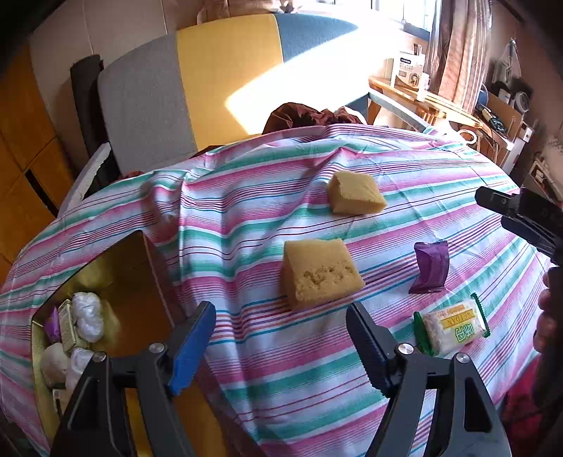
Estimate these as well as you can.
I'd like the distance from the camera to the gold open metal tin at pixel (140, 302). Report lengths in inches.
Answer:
Roughly 8.4in.
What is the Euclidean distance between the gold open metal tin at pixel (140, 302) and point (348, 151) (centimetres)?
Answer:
About 39.3cm.
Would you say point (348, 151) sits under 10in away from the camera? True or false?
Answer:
False
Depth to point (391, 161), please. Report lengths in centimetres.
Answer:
It's 35.5cm away.
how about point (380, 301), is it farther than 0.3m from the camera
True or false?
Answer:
False
